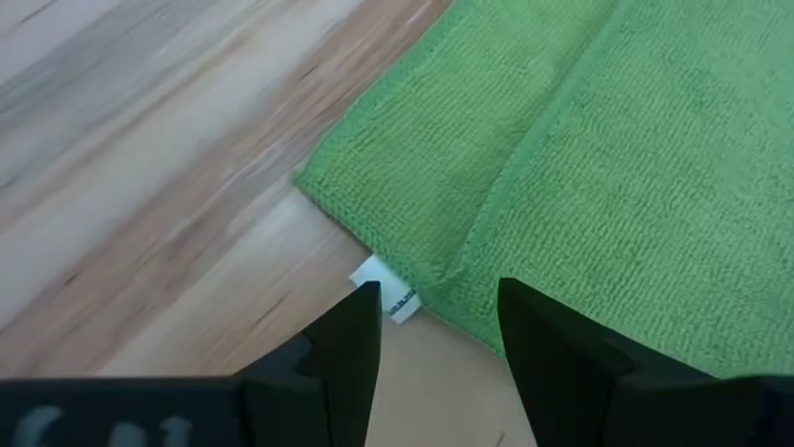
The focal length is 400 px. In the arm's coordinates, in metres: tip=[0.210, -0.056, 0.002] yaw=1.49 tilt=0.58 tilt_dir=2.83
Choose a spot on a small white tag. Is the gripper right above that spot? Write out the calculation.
Small white tag: pixel (401, 302)
Spot straight below the gripper: (429, 299)
Offset right in the picture ≈ -0.009 m
Offset up in the picture ≈ -0.001 m
Picture right, in the arm's axes = (cos(yaw), sin(yaw)) = (cos(1.49), sin(1.49)) = (0.081, 0.997)
Picture up, in the arm's axes = (-sin(yaw), cos(yaw)) = (-0.997, 0.081)
Move = offset right × picture right + offset up × picture up = -0.009 × (0.081, 0.997) + (-0.001) × (-0.997, 0.081) = (0.000, -0.009) m
Target = tip + move = (0.210, -0.056) + (0.000, -0.009) = (0.210, -0.065) m
Length of the move = √(0.000² + (-0.009)²) = 0.009 m
Lined up (within 0.02 m)? 0.009 < 0.02, so yes
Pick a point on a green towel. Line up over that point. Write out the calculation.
Green towel: pixel (561, 155)
Spot straight below the gripper: (429, 299)
Offset right in the picture ≈ 0.046 m
Offset up in the picture ≈ 0.048 m
Picture right, in the arm's axes = (cos(yaw), sin(yaw)) = (cos(1.49), sin(1.49)) = (0.081, 0.997)
Picture up, in the arm's axes = (-sin(yaw), cos(yaw)) = (-0.997, 0.081)
Move = offset right × picture right + offset up × picture up = 0.046 × (0.081, 0.997) + 0.048 × (-0.997, 0.081) = (-0.044, 0.050) m
Target = tip + move = (0.210, -0.056) + (-0.044, 0.050) = (0.166, -0.006) m
Length of the move = √((-0.044)² + 0.050²) = 0.067 m
Lined up before moving (within 0.02 m)? 0.067 ≥ 0.02, so no
